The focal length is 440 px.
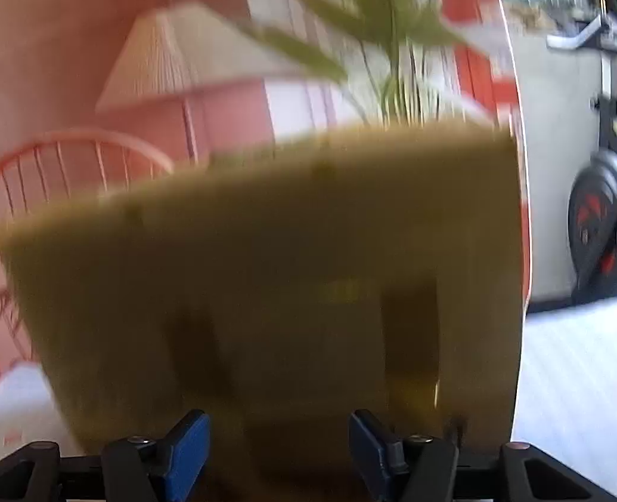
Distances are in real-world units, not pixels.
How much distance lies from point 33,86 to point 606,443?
0.723m

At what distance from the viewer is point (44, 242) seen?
0.690ft

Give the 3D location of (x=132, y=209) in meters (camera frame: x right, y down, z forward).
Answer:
(-0.082, -0.021, 0.200)

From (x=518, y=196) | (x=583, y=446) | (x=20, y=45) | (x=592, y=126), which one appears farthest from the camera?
(x=592, y=126)

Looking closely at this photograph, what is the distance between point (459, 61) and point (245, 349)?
1.794ft

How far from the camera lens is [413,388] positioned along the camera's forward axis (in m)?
0.221

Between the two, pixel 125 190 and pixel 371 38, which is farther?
pixel 371 38

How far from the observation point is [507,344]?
213mm

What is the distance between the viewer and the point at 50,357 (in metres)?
0.236

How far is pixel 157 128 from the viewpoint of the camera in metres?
0.541

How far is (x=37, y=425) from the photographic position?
1.291 feet

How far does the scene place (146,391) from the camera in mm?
234

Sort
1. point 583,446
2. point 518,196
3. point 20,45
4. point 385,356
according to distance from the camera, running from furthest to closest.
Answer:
point 20,45 → point 583,446 → point 385,356 → point 518,196

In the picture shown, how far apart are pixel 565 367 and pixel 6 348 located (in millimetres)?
738

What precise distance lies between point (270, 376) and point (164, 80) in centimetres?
44.7

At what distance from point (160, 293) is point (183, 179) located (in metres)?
0.059

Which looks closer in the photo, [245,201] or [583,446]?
[245,201]

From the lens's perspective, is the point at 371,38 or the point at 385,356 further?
the point at 371,38

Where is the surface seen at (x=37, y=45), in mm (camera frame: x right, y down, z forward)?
(-353, -293, 479)

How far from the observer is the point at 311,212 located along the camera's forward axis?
0.198 m

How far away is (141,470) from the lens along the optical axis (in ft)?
0.239

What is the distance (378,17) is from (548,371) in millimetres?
481

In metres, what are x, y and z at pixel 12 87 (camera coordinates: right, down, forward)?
(-0.391, -0.239, 0.485)
